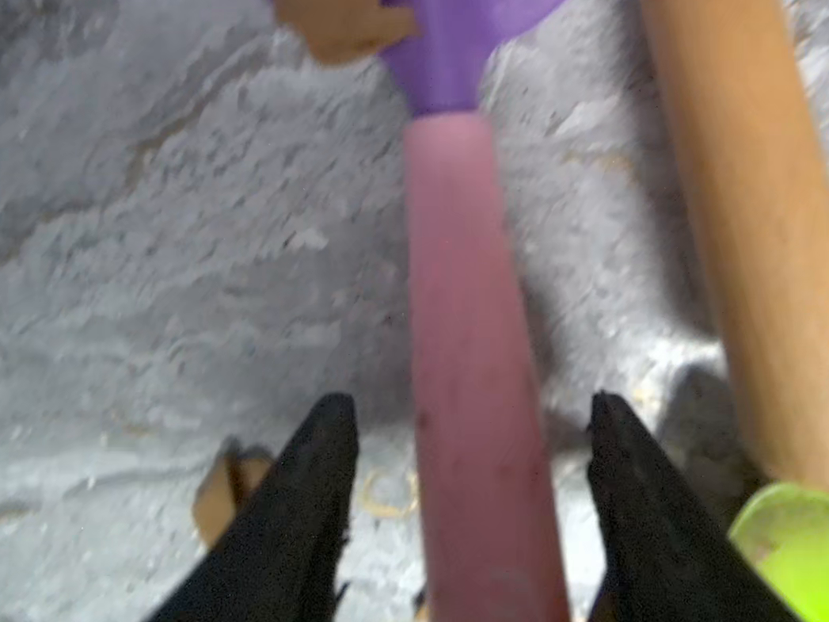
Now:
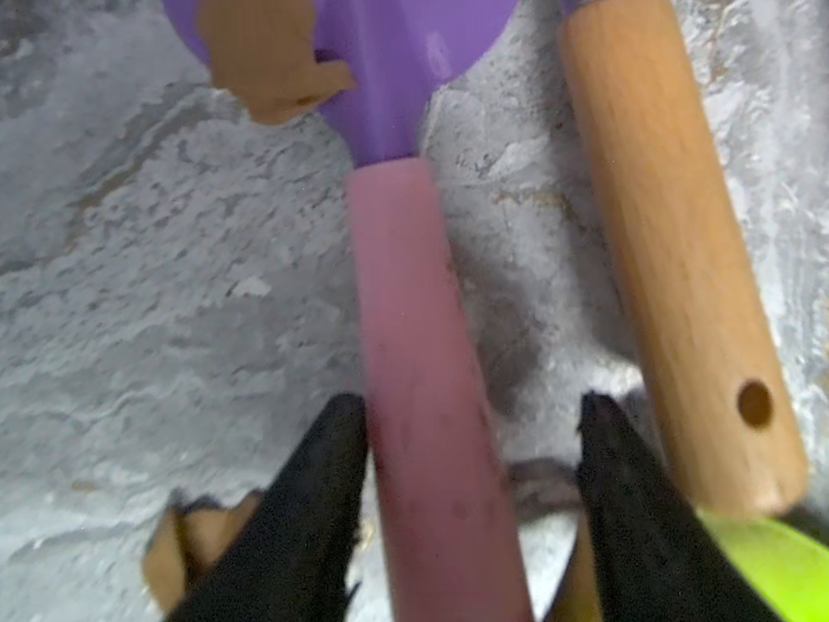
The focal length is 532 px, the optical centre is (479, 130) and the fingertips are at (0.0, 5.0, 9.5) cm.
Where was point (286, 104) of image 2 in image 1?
[347, 45]
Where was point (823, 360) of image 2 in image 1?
out of view
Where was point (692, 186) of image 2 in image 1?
[790, 147]
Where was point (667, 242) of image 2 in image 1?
[764, 202]
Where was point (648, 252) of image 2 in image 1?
[741, 213]
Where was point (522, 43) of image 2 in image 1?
out of view
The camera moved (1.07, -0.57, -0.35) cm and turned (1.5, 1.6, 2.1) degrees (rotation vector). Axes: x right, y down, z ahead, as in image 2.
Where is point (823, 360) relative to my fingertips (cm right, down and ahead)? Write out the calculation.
Match in image 1: out of view, so can't triangulate
Depth ≈ 11.4 cm
Right of the camera ≈ 7.4 cm
Down from the camera ≈ 4.7 cm
From the fingertips = (right, down, depth) - fingertips = (7.4, 4.7, 11.4) - (0.0, 5.0, 9.5) = (7.4, -0.3, 1.9) cm
If I closed now, would that point be between the fingertips? no
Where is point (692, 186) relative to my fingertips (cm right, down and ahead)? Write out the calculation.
Match in image 1: (790, 147)
Lens distortion: small
Corrected for the turn = (790, 147) rotated by (-1.5, -1.6, -2.1) degrees = (771, 150)
Disparity in x = 771 - 692 = 79 px
Pixels from centre = 771 - 479 = 292 px
Depth = (focal length · move right - pixels from centre · move ahead) / disparity = (532 · 1.07 - 292 · (-0.35)) / 79 = (569.24 - (-102.2)) / 79 = 671.44 / 79 = 8.5 cm
Right of the camera = (x - centre x) · depth / focal length = (692 - 479) · 8.5 / 532 = 3.4 cm
Down from the camera = (y - centre y) · depth / focal length = (186 - 130) · 8.5 / 532 = 0.9 cm
From the fingertips = (right, down, depth) - fingertips = (3.4, 0.9, 8.5) - (0.0, 5.0, 9.5) = (3.4, -4.1, -1.0) cm
If I closed now, would that point be between the fingertips? no
